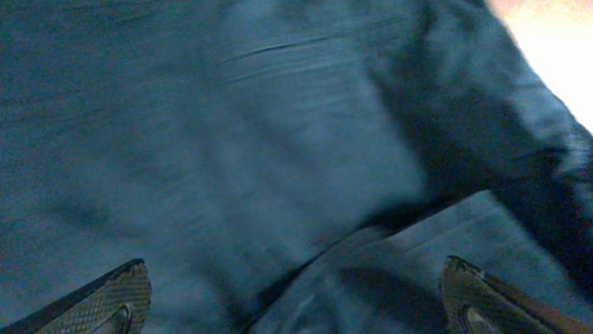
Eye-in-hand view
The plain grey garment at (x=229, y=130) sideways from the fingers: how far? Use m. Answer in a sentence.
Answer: The left/right gap between the gripper fingers and the plain grey garment at (x=229, y=130) measures 0.049 metres to the left.
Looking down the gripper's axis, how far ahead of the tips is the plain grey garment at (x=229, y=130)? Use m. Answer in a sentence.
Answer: The plain grey garment at (x=229, y=130) lies ahead of the gripper tips, along the gripper axis, by 0.140 metres.
